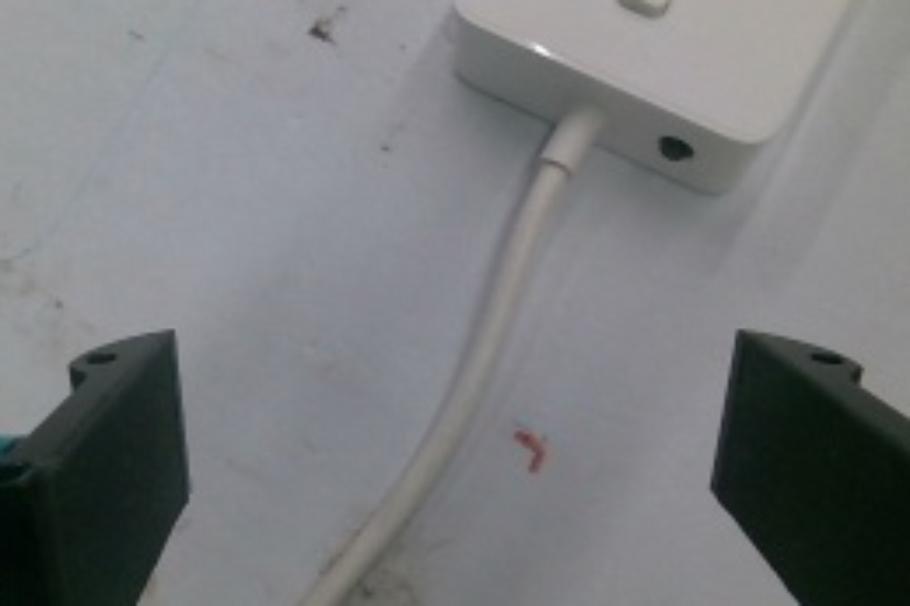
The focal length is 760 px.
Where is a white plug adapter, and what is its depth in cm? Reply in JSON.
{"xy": [666, 36], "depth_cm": 18.1}
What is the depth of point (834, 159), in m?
0.20
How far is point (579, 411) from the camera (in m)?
0.20
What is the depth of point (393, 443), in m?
0.20
